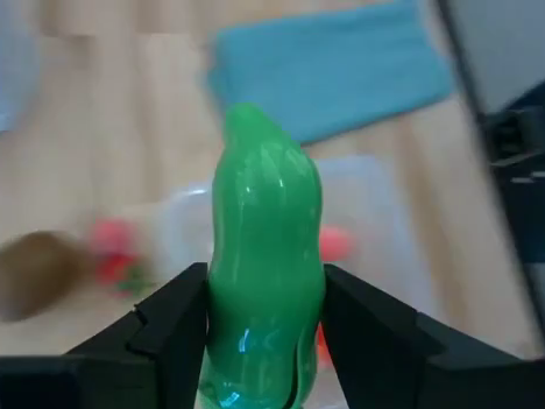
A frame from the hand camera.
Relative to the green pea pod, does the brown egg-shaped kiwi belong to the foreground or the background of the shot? The background
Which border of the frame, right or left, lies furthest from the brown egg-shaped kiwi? Right
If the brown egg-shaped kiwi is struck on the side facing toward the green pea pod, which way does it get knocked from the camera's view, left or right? Left
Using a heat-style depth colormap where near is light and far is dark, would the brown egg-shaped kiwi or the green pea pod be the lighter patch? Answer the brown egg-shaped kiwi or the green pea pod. The green pea pod
